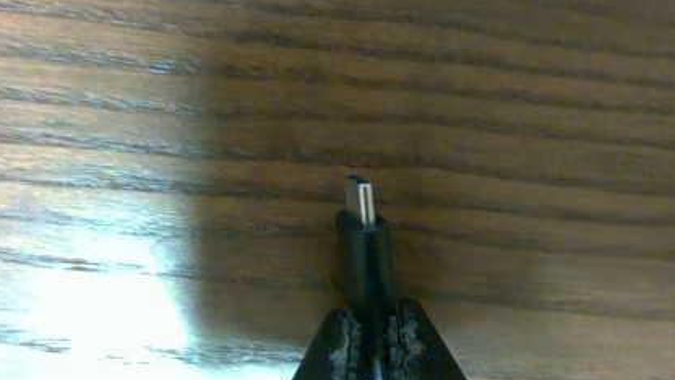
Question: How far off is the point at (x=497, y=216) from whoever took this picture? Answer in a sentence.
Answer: The point at (x=497, y=216) appears at a camera distance of 9.6 cm.

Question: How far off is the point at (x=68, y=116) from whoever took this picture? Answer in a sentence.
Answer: The point at (x=68, y=116) appears at a camera distance of 8.7 cm.

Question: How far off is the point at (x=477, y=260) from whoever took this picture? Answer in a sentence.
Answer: The point at (x=477, y=260) appears at a camera distance of 9.8 cm.

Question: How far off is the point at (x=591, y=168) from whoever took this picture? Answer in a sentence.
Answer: The point at (x=591, y=168) appears at a camera distance of 9.5 cm.

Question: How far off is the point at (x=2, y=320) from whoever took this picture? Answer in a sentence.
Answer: The point at (x=2, y=320) appears at a camera distance of 9.5 cm.

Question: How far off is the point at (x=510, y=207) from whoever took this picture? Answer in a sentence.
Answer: The point at (x=510, y=207) appears at a camera distance of 9.6 cm.

